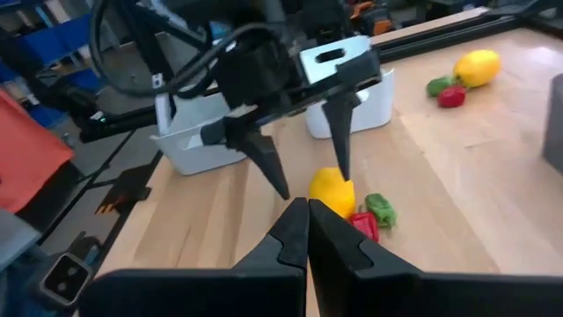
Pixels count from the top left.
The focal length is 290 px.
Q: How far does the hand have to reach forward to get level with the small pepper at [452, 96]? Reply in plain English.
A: The remaining forward travel before the fingers are even with the small pepper at [452, 96] is 0.313 m.
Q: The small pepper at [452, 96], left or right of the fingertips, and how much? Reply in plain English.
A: In the left-right direction, the small pepper at [452, 96] is displaced from the claw by 0.230 m right.
